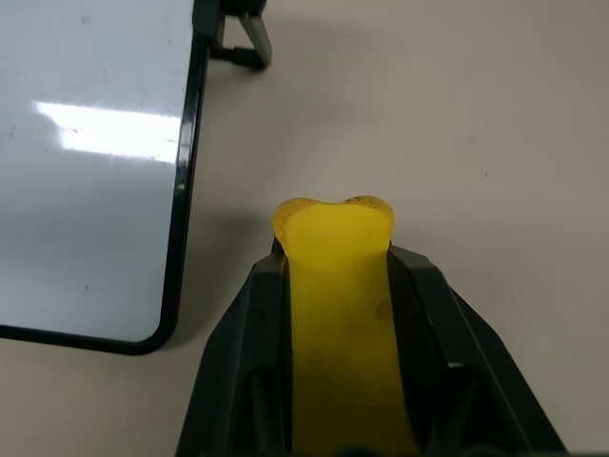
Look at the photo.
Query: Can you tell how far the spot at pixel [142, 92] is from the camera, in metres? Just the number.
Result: 0.105
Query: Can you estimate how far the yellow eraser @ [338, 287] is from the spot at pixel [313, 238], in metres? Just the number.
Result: 0.014
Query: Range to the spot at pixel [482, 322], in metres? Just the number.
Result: 0.069
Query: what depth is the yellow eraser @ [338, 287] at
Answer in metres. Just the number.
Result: 0.089
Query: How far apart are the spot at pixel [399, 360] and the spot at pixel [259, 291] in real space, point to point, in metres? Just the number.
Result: 0.034
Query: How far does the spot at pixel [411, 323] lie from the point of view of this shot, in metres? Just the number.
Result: 0.074
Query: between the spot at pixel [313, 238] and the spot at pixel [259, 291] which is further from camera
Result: spot at pixel [313, 238]
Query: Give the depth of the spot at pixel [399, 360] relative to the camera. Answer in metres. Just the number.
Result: 0.081
